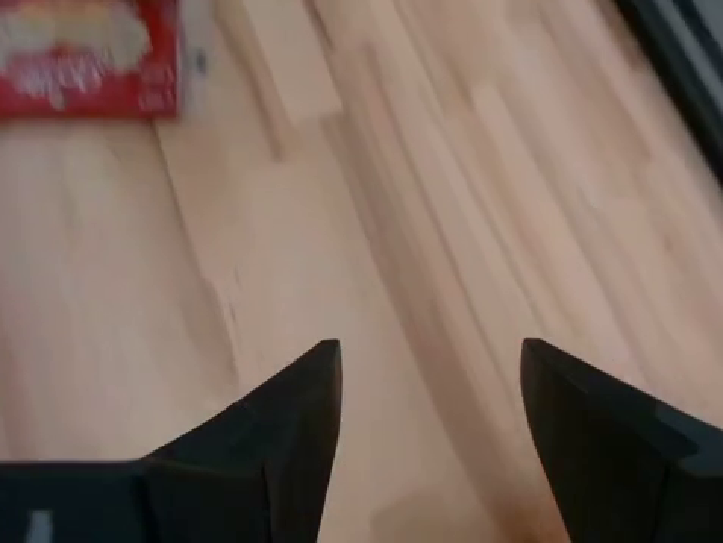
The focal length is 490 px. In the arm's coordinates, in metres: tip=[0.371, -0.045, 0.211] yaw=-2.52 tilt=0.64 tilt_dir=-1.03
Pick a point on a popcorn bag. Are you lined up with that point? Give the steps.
Popcorn bag: pixel (35, 56)
Where the gripper would land if lowered straight down: (384, 396)
Gap right in the image: about -0.254 m
Gap up in the image: about 0.235 m
Image right, in the arm's axes = (cos(yaw), sin(yaw)) = (cos(-2.52), sin(-2.52)) = (-0.813, -0.582)
Image up, in the arm's axes = (-sin(yaw), cos(yaw)) = (0.582, -0.813)
Move = gap right * image right + gap up * image up = -0.254 * (-0.813, -0.582) + 0.235 * (0.582, -0.813) = (0.343, -0.043) m
New position = tip + move = (0.371, -0.045) + (0.343, -0.043) = (0.714, -0.088) m
Distance to move = sqrt(0.343^2 + (-0.043)^2) = 0.346 m
Lined up (within 0.02 m)? 0.346 >= 0.02, so no
